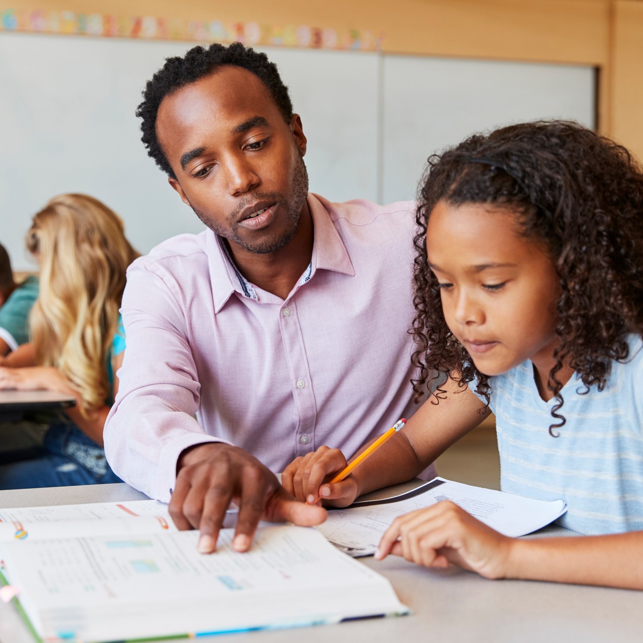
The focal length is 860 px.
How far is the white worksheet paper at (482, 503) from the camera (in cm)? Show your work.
Edge pixels: (319, 532), (564, 502)
Physical size ≈ 29.0 cm
Size in pixels = sqrt((564 - 319)^2 + (532 - 502)^2) = 247 px
Depth = focal length * physical size / size in pixels = 860 * 29.0 / 247 = 101.0 cm
